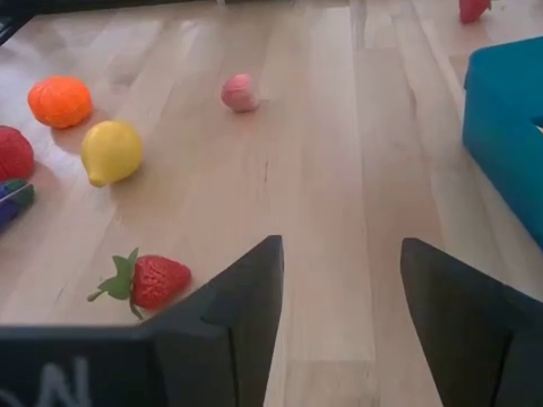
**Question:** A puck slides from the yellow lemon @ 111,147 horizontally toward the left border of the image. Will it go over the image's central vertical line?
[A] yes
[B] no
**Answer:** [B] no

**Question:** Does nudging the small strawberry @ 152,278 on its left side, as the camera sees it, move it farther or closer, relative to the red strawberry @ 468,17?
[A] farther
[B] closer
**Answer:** [B] closer

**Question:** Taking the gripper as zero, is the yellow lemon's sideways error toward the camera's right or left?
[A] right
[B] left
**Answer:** [B] left

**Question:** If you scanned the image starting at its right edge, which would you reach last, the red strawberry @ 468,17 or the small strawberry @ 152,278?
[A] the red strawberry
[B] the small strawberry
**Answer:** [B] the small strawberry

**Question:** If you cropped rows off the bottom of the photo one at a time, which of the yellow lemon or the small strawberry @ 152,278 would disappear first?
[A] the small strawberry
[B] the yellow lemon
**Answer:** [A] the small strawberry

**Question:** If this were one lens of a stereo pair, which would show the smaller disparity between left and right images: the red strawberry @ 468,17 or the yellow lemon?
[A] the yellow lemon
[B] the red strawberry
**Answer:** [B] the red strawberry

